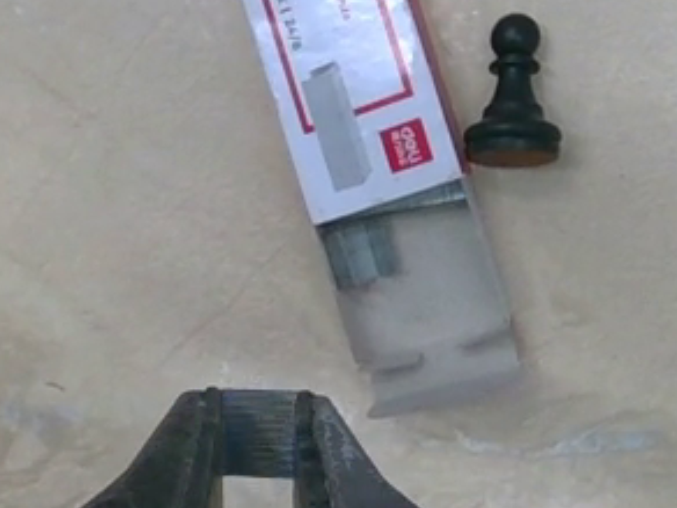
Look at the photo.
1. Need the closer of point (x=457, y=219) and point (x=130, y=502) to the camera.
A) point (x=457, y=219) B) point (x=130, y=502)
B
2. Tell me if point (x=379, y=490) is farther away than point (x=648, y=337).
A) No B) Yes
A
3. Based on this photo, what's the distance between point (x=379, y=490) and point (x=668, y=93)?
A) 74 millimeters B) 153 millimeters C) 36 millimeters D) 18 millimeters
B
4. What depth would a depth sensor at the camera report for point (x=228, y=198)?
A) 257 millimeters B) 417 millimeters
A
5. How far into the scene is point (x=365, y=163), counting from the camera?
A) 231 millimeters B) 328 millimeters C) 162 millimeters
A
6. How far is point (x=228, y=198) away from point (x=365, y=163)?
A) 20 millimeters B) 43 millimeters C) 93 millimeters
B
